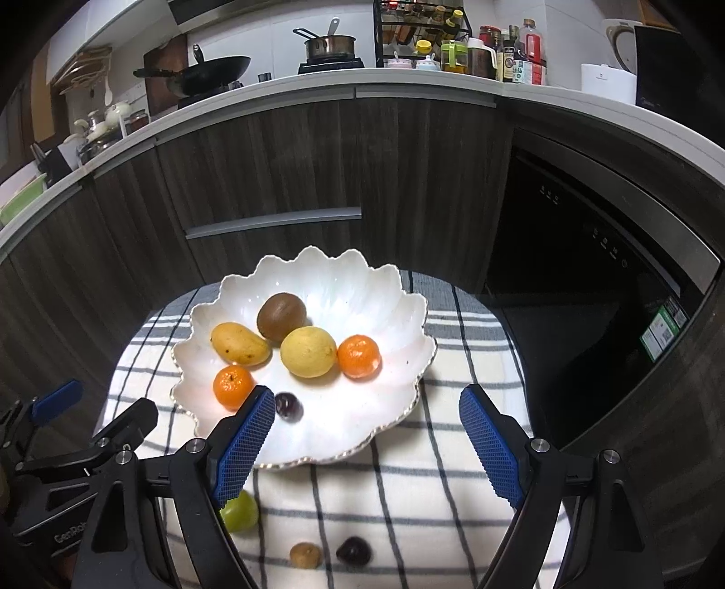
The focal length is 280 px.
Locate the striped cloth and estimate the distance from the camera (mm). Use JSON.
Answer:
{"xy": [408, 499], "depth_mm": 212}

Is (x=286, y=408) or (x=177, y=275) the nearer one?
(x=286, y=408)

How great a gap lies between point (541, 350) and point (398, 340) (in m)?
0.458

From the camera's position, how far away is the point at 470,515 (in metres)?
0.191

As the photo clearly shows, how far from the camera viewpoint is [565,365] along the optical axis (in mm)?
461

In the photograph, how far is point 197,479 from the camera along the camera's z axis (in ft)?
0.183

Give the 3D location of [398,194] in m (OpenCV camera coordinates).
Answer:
(0.087, -0.322, 0.713)

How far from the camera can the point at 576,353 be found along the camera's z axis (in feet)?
1.390

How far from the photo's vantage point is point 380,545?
18.0 centimetres

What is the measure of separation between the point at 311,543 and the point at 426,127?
80.1 centimetres

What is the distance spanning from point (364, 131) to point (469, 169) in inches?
11.68

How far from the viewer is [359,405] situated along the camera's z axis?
10.93 inches

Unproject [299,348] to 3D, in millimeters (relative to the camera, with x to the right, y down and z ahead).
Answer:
(-67, 37, 275)

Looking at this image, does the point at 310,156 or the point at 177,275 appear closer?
the point at 310,156

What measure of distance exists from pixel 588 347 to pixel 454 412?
1.089 ft

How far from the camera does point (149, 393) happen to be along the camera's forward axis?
0.287 meters

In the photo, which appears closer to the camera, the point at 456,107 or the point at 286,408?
the point at 286,408

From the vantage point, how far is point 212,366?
0.966 feet
